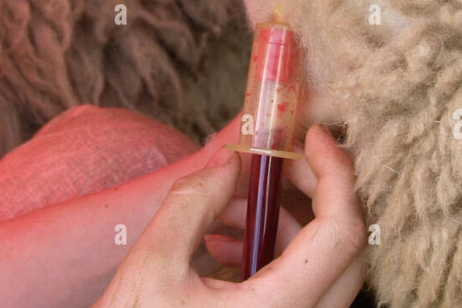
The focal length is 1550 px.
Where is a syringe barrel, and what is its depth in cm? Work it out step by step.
Pixel: (267, 135)
Opposite edges: (250, 274), (277, 23)
Apparent size = sqrt((277 - 250)^2 + (274 - 23)^2) = 252 px
Real size: about 12.5 cm
Distance = focal length * real size / apparent size = 1550 * 12.5 / 252 = 76.9 cm
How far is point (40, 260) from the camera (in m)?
0.82
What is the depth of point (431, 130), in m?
0.73
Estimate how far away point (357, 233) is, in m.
0.74
